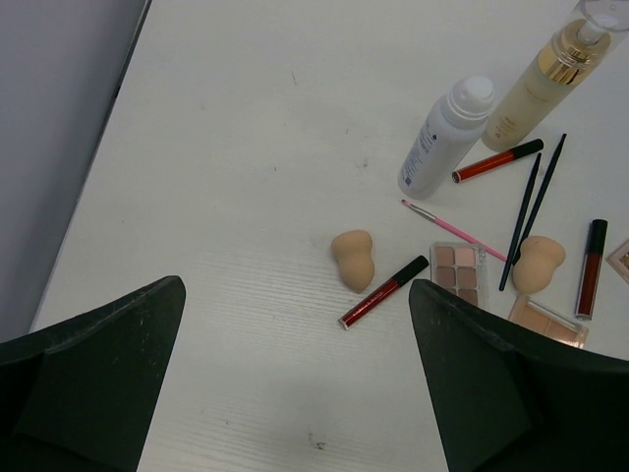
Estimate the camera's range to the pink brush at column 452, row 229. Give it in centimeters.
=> 38.6 centimeters, roughly.
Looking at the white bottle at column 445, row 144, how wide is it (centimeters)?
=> About 4.1 centimeters across.
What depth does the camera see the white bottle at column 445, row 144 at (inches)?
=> 11.6 inches, roughly.
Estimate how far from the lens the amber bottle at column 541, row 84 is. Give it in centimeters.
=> The camera is 31.8 centimeters from the amber bottle at column 541, row 84.
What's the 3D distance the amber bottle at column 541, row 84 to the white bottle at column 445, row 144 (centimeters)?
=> It's about 10.9 centimeters.
